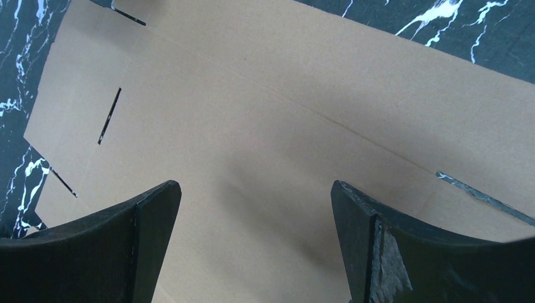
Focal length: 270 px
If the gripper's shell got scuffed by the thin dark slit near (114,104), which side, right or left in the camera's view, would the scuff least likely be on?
Right.
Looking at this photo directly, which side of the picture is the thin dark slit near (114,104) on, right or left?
Left.
